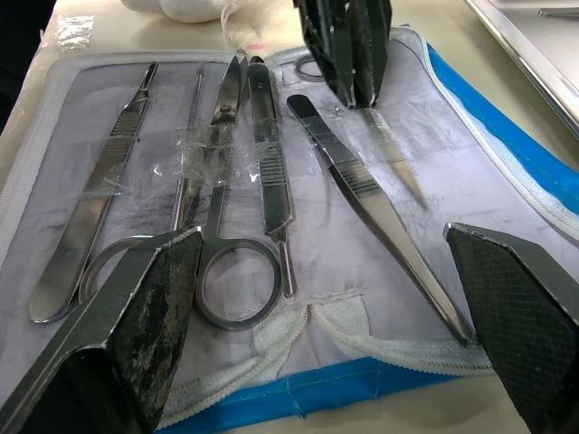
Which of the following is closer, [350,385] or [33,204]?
[350,385]

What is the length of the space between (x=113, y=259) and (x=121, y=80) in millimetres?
105

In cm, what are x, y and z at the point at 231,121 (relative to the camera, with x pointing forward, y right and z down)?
(14.0, -2.3, -3.7)

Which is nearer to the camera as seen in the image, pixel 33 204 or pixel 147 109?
pixel 33 204

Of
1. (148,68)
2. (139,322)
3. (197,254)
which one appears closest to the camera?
(139,322)

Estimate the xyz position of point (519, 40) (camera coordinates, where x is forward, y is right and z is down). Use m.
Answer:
(0.168, 0.111, -0.084)

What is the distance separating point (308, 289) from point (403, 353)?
2.8cm

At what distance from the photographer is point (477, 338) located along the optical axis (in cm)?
8.4

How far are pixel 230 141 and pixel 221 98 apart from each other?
0.030m

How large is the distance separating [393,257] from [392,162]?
0.040 metres

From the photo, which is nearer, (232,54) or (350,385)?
(350,385)

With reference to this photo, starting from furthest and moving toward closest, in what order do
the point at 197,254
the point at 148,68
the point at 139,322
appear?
1. the point at 148,68
2. the point at 197,254
3. the point at 139,322

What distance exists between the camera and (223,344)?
3.39 inches

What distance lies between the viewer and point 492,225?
0.105 m

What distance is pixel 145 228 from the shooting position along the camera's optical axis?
10.8cm

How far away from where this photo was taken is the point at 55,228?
0.107 metres

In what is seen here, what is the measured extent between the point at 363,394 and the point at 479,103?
0.401ft

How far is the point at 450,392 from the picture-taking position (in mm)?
80

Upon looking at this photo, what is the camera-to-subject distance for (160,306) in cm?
7.2

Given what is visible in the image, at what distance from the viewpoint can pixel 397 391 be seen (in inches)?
3.21

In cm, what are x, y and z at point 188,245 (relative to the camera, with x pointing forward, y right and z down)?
(9.3, -2.6, 0.8)

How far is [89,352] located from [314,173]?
8.6cm

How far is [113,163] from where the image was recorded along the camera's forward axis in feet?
0.415
